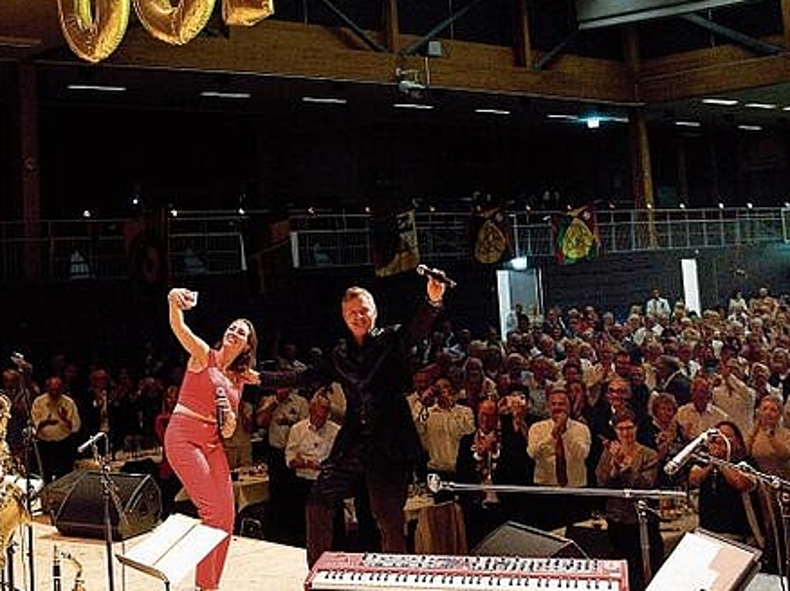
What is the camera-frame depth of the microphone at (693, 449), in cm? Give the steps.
Opposite edges: (666, 475), (717, 430)
True span across the view: about 18.4 cm
Span in pixels = sqrt((717 - 666)^2 + (475 - 430)^2) = 68 px
Focal length: about 1150 px
Distance = focal length * true span / span in pixels = 1150 * 18.4 / 68 = 311.2 cm
